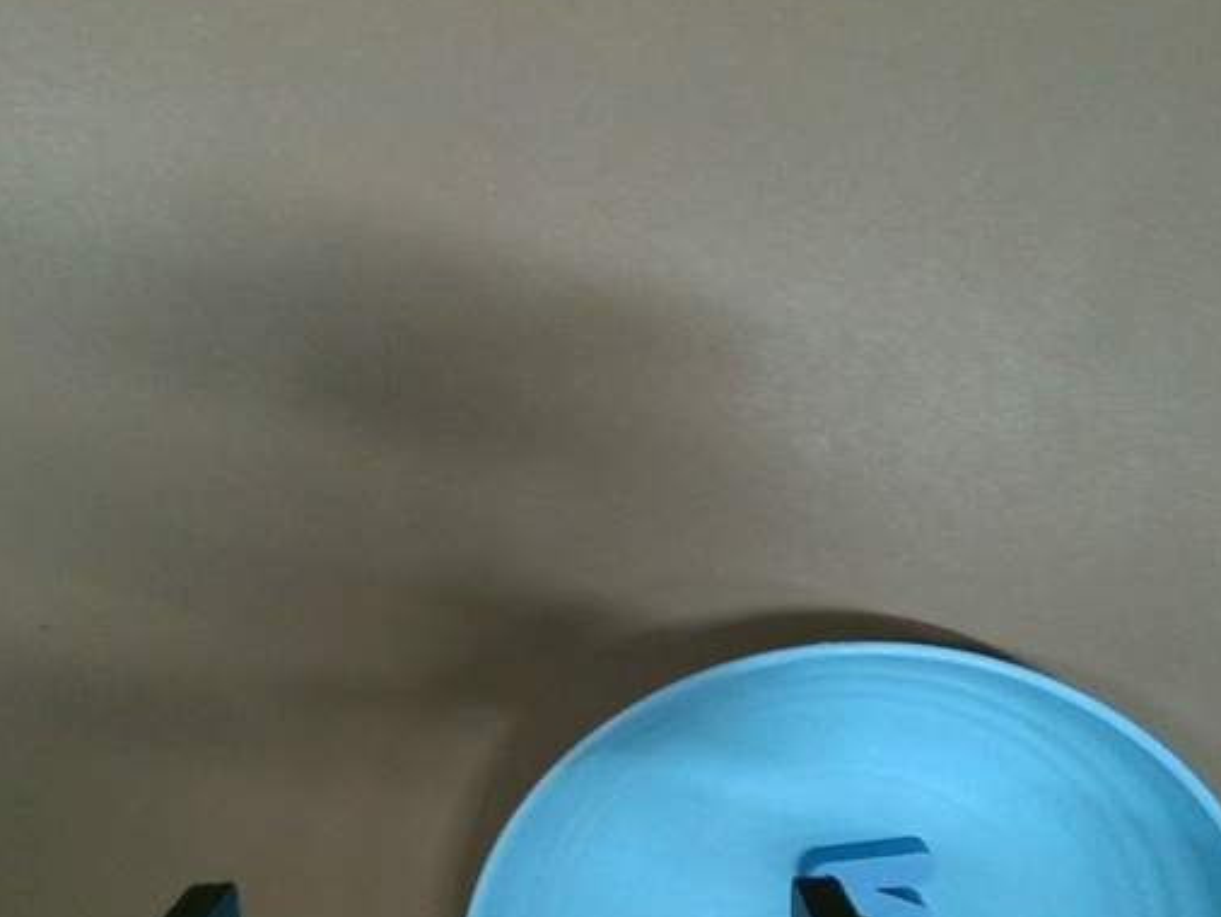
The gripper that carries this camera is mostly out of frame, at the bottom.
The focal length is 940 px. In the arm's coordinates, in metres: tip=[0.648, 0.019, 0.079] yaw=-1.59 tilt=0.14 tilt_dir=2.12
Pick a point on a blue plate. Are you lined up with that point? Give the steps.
Blue plate: pixel (1060, 766)
Where the gripper would land: (560, 758)
Gap right in the picture ≈ 0.119 m
Gap up in the picture ≈ -0.006 m
Picture right, in the arm's axes = (cos(yaw), sin(yaw)) = (cos(-1.59), sin(-1.59)) = (-0.019, -1.000)
Picture up, in the arm's axes = (-sin(yaw), cos(yaw)) = (1.000, -0.019)
Move = gap right × picture right + gap up × picture up = 0.119 × (-0.019, -1.000) + (-0.006) × (1.000, -0.019) = (-0.008, -0.119) m
Goal = tip + move = (0.648, 0.019) + (-0.008, -0.119) = (0.640, -0.100) m
Length of the move = √((-0.008)² + (-0.119)²) = 0.119 m
Lined up (within 0.02 m)? 0.119 ≥ 0.02, so no
